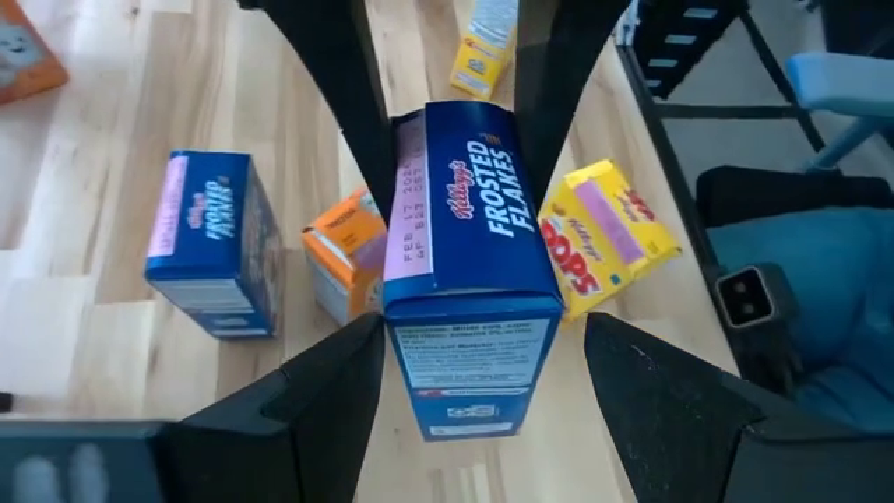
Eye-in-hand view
fingertips to the yellow cereal box at <485, 44>, forward component along the approach axis only?
Answer: 34.0 centimetres
In the wrist camera image, what side-to-side and up-down translation aligns the tool tip with the blue cereal box at <470, 291>?
Answer: 0.6 centimetres to the left, 1.2 centimetres up
Is the arm lined up on the yellow cereal box at <485, 44>, give or take 4 centimetres? (yes/no)
Answer: no
